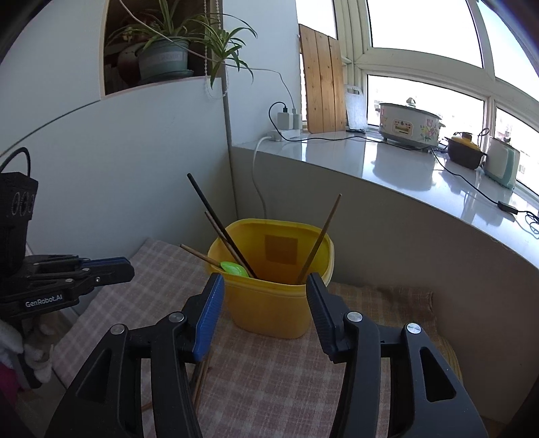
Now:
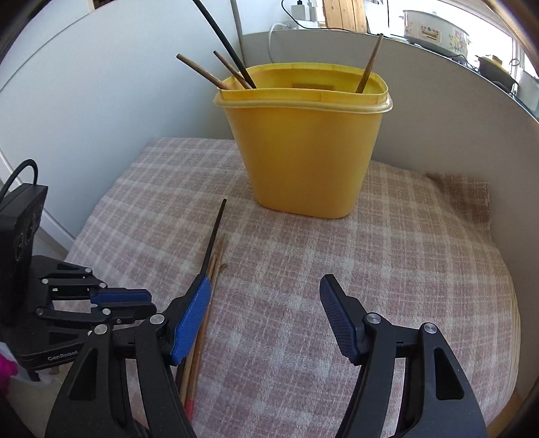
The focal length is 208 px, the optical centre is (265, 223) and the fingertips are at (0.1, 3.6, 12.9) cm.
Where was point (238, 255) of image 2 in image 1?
[220, 362]
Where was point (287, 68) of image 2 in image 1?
[261, 223]
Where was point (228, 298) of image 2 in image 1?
[213, 390]
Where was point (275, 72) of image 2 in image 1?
[252, 226]
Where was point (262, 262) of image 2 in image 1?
[237, 368]
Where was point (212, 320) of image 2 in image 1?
[202, 403]
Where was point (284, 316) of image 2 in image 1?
[251, 403]
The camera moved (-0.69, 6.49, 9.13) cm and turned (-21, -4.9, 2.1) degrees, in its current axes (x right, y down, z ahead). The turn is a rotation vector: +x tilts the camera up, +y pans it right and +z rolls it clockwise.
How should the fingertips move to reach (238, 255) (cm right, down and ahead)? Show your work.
In image 1: (220, 362)
Lens distortion: too large to triangulate
Estimated depth ≈ 20.5 cm
Right of the camera = (x - centre x) · depth / focal length = (238 - 265) · 20.5 / 208 = -2.7 cm
Down from the camera = (y - centre y) · depth / focal length = (255 - 223) · 20.5 / 208 = 3.2 cm
From the fingertips = (right, down, depth) - fingertips = (-2.7, 3.2, 20.5) - (0.1, 3.6, 12.9) = (-2.8, -0.4, 7.6) cm
Is that point where the fingertips would close? no
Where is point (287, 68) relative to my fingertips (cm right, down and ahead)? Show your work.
In image 1: (261, 223)
Lens distortion: too large to triangulate
Estimated depth ≈ 17.9 cm
Right of the camera ≈ 2.4 cm
Down from the camera ≈ -16.9 cm
From the fingertips = (right, down, depth) - fingertips = (2.4, -16.9, 17.9) - (0.1, 3.6, 12.9) = (2.3, -20.5, 5.0) cm
Is that point where the fingertips would close? no
